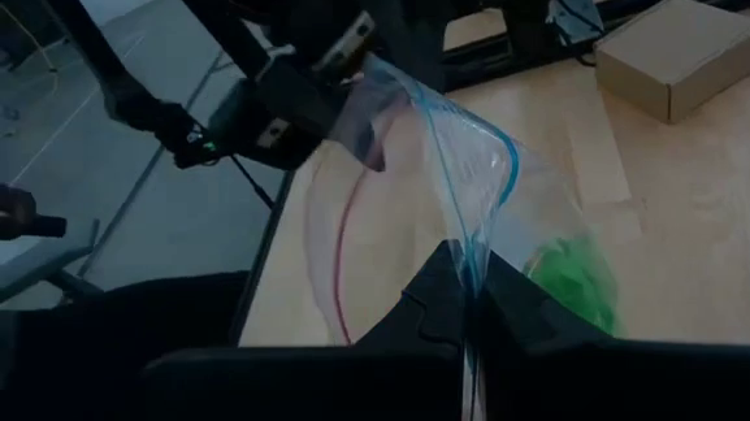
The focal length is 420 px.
### box visible? Format: JSON
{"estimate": true}

